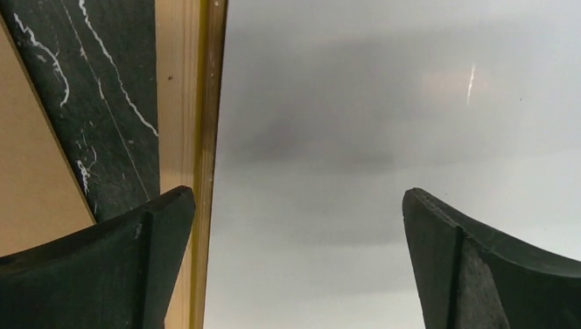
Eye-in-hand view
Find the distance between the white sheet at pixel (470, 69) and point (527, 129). 4.0 centimetres
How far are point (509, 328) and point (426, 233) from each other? approx 5.0 centimetres
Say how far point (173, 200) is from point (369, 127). Around 8.6 centimetres.
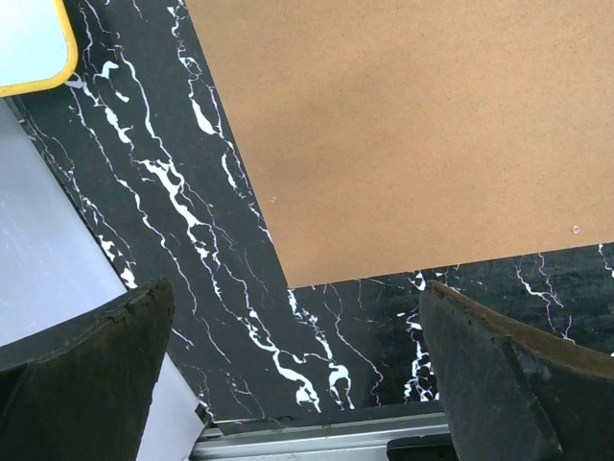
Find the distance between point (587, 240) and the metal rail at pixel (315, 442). 30.6 centimetres
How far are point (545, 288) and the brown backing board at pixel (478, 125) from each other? approx 12.6 centimetres
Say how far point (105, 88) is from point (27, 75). Around 5.4 centimetres.
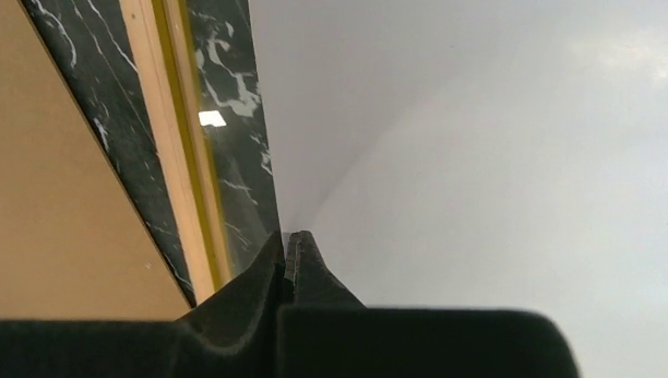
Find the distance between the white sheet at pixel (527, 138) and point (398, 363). 18.8 centimetres
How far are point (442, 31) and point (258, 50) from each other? approx 7.7 centimetres
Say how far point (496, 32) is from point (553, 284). Around 13.2 centimetres.
